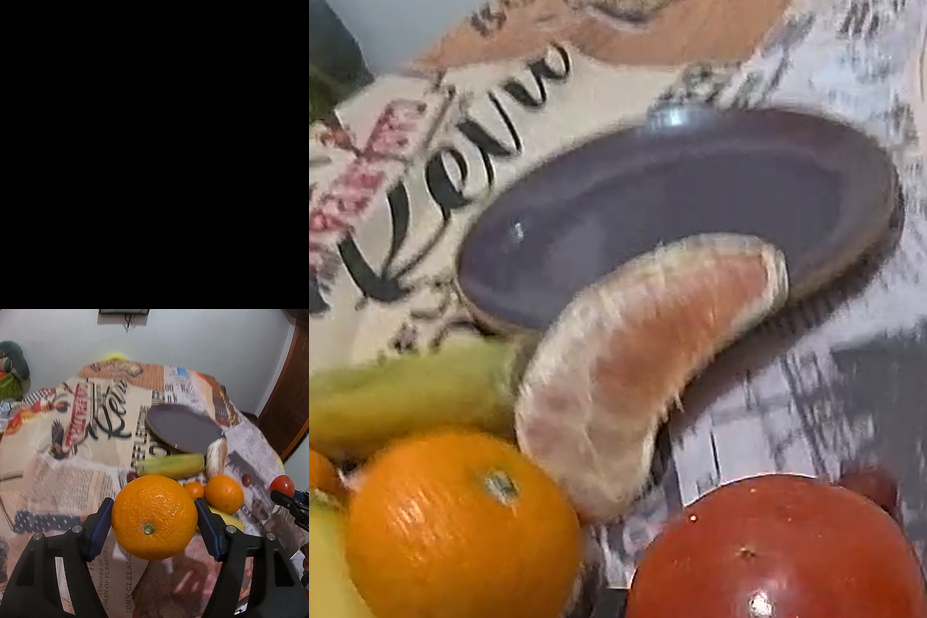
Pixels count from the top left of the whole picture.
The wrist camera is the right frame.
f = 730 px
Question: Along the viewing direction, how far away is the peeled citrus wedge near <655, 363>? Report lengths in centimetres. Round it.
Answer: 22 centimetres.

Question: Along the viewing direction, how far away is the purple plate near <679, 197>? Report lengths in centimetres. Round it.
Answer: 35 centimetres.

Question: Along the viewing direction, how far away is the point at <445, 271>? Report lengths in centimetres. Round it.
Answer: 36 centimetres.

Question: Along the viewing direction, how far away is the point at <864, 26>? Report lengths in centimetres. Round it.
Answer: 45 centimetres.

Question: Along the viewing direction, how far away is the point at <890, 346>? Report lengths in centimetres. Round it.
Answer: 23 centimetres.

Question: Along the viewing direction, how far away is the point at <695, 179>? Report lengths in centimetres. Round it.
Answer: 35 centimetres.

